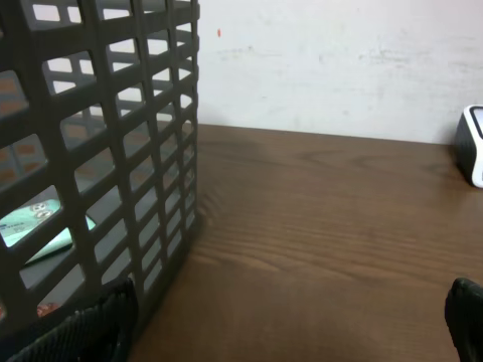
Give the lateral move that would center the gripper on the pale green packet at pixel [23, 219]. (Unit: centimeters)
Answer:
left: 24.7cm
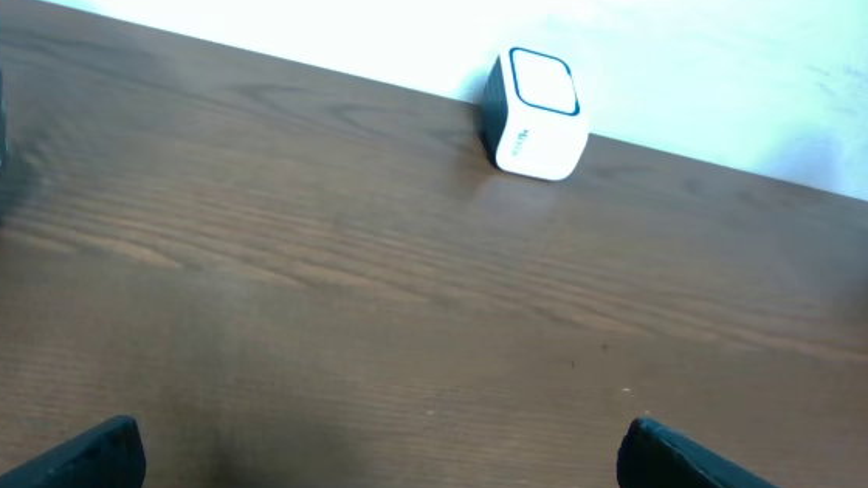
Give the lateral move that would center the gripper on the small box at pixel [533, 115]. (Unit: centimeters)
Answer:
right: 14.7cm
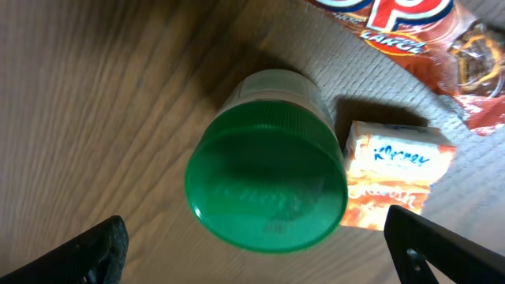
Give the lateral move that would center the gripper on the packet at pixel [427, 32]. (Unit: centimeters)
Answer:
right: 8.0cm
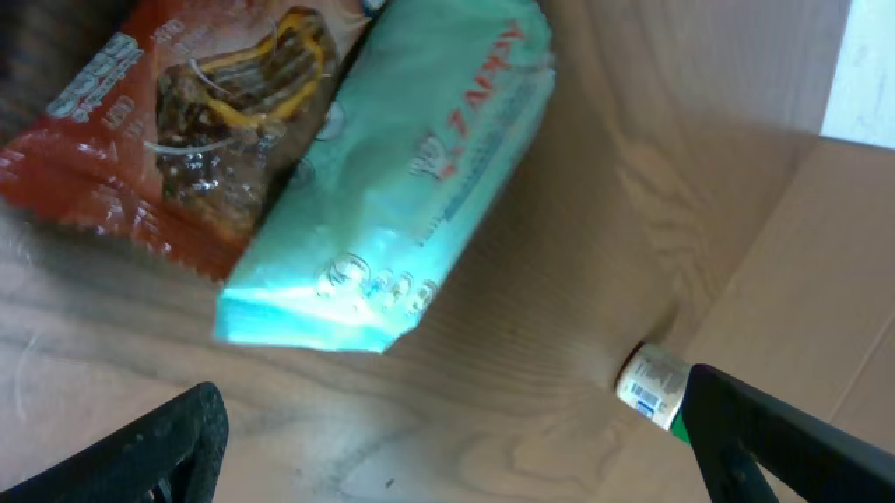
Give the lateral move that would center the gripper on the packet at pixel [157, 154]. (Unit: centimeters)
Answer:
left: 5.6cm
